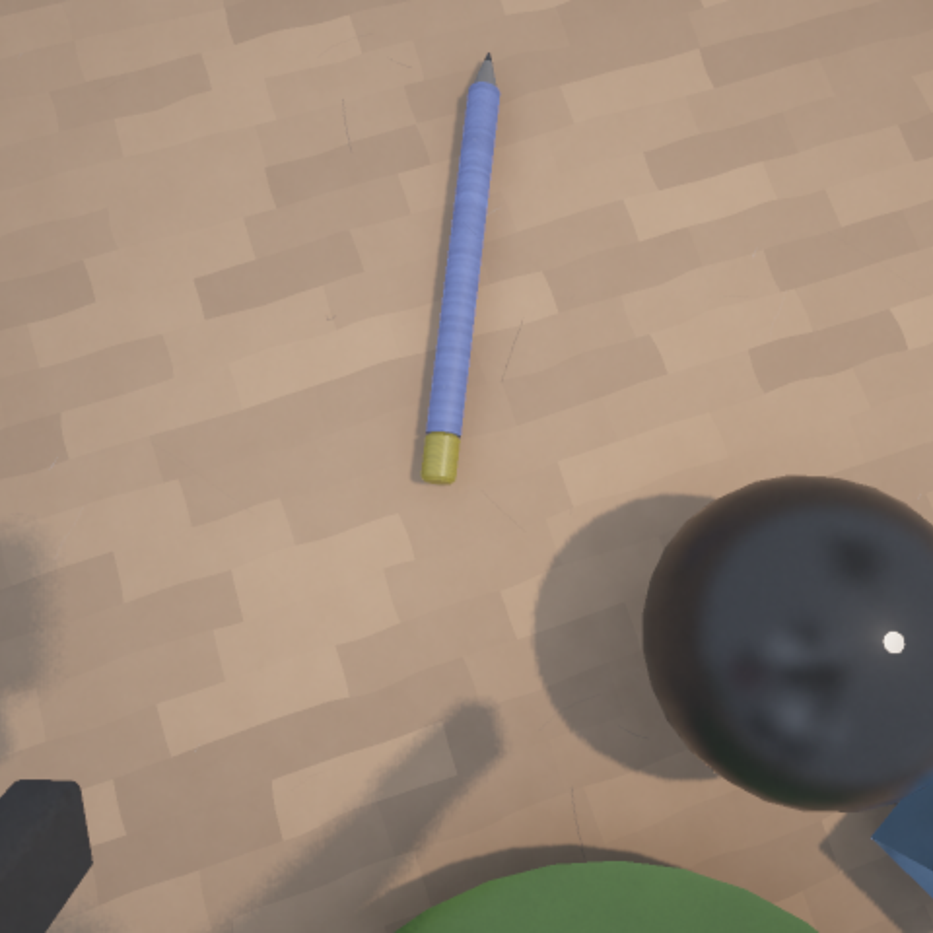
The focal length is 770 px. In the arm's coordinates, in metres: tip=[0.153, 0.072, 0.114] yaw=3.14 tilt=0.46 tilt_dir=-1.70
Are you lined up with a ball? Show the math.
Ball: at (819, 644)
Where the gripper would land: (486, 713)
Error right in the image ≈ 0.054 m
Error up in the image ≈ 0.018 m
Image right, in the arm's axes = (cos(yaw), sin(yaw)) = (cos(3.14), sin(3.14)) = (-1.000, 0.002)
Image up, in the arm's axes = (-sin(yaw), cos(yaw)) = (-0.002, -1.000)
Move = error right · image right + error up · image up = 0.054 · (-1.000, 0.002) + 0.018 · (-0.002, -1.000) = (-0.054, -0.018) m
Goal = tip + move = (0.153, 0.072) + (-0.054, -0.018) = (0.099, 0.054) m
Length of the move = √((-0.054)² + (-0.018)²) = 0.057 m
Lined up (within 0.02 m)? 0.057 ≥ 0.02, so no
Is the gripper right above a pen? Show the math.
Pen: at (461, 280)
Where the gripper would land: (486, 713)
Error right in the image ≈ -0.007 m
Error up in the image ≈ 0.106 m
Image right, in the arm's axes = (cos(yaw), sin(yaw)) = (cos(3.14), sin(3.14)) = (-1.000, 0.002)
Image up, in the arm's axes = (-sin(yaw), cos(yaw)) = (-0.002, -1.000)
Move = error right · image right + error up · image up = -0.007 · (-1.000, 0.002) + 0.106 · (-0.002, -1.000) = (0.007, -0.106) m
Goal = tip + move = (0.153, 0.072) + (0.007, -0.106) = (0.160, -0.034) m
Length of the move = √(0.007² + (-0.106)²) = 0.106 m
Lined up (within 0.02 m)? 0.106 ≥ 0.02, so no
